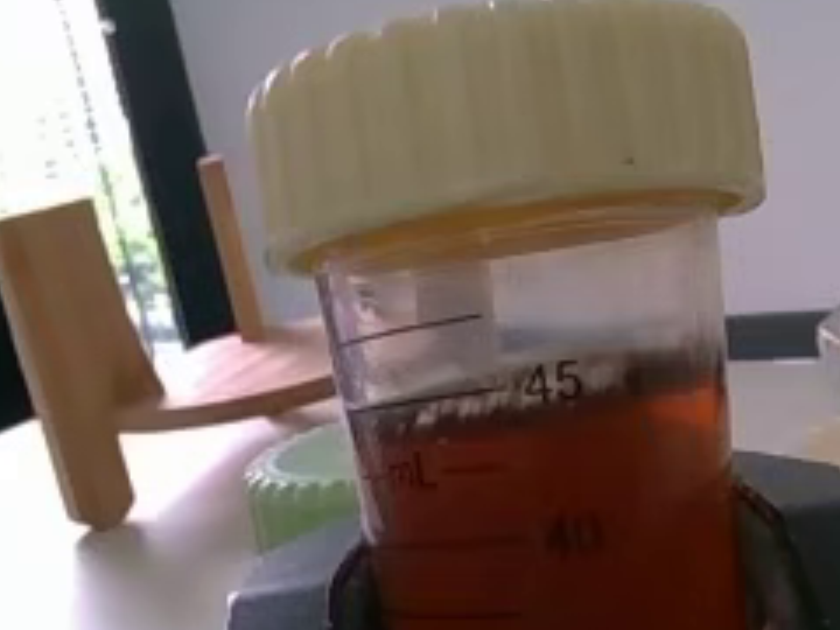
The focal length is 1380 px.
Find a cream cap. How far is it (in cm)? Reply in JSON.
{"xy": [561, 96], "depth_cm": 7.6}
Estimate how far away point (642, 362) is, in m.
0.084
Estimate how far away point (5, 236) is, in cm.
57.2
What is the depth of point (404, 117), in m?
0.077
